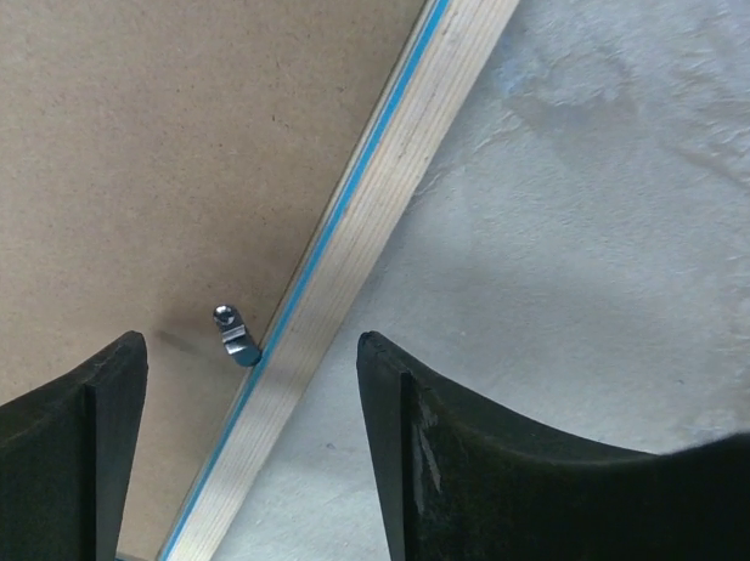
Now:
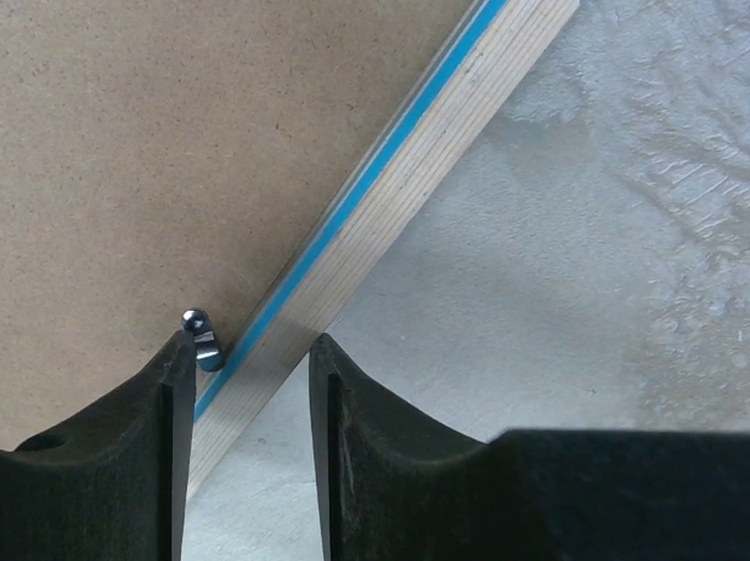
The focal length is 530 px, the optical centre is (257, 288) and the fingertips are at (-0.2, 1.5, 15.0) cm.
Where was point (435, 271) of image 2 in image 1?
[490, 263]
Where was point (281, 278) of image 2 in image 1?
[301, 265]
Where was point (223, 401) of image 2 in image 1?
[257, 400]
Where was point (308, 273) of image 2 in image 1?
[323, 256]
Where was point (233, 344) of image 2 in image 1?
[266, 338]
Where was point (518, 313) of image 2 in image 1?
[584, 301]
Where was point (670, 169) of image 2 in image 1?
[735, 137]
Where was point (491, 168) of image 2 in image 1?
[536, 154]
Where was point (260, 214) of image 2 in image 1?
[271, 204]
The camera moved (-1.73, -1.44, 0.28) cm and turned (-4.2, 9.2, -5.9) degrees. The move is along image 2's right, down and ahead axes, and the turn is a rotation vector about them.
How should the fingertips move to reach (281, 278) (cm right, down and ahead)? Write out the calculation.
Match in image 1: (301, 265)
Lens distortion: small
With the camera's turn undone = (301, 265) rotated by (4.2, -9.2, 5.9) degrees = (220, 226)
Parallax in x = 220 − 281 = -61 px
Pixels from centre = 220 − 257 = -37 px
Depth = (focal length × move right − pixels from centre × move ahead) ÷ parallax = (530 × (-1.73) − (-37) × 0.28) ÷ (-61) = (-916.9 − (-10.36)) ÷ (-61) = -906.54 ÷ (-61) = 14.9 cm
Right of the camera = (x − centre x) × depth ÷ focal length = (281 − 257) × 14.9 ÷ 530 = 0.7 cm
Down from the camera = (y − centre y) × depth ÷ focal length = (278 − 288) × 14.9 ÷ 530 = -0.3 cm
From the fingertips = (right, down, depth) − fingertips = (0.7, -0.3, 14.9) − (-0.2, 1.5, 15.0) = (0.9, -1.8, -0.1) cm
Would closing now pinch that exact spot? maybe
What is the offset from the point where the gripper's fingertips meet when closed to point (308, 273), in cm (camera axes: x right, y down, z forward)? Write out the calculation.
Match in image 1: (323, 256)
Lens distortion: small
With the camera's turn undone = (323, 256) rotated by (4.2, -9.2, 5.9) degrees = (243, 220)
Parallax in x = 243 − 308 = -65 px
Pixels from centre = 243 − 257 = -14 px
Depth = (focal length × move right − pixels from centre × move ahead) ÷ parallax = (530 × (-1.73) − (-14) × 0.28) ÷ (-65) = (-916.9 − (-3.92)) ÷ (-65) = -912.98 ÷ (-65) = 14.0 cm
Right of the camera = (x − centre x) × depth ÷ focal length = (308 − 257) × 14.0 ÷ 530 = 1.3 cm
Down from the camera = (y − centre y) × depth ÷ focal length = (273 − 288) × 14.0 ÷ 530 = -0.4 cm
From the fingertips = (right, down, depth) − fingertips = (1.3, -0.4, 14.0) − (-0.2, 1.5, 15.0) = (1.5, -1.9, -1.0) cm
Would closing now pinch that exact spot? no
